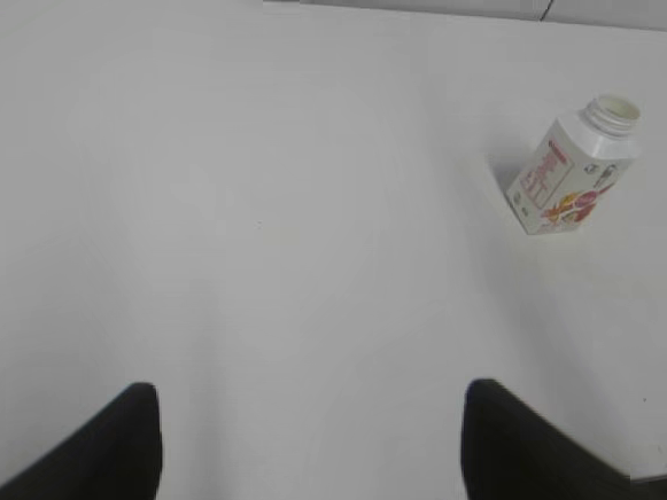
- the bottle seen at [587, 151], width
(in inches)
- 2.5 inches
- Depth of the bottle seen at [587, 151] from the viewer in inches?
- 16.4 inches
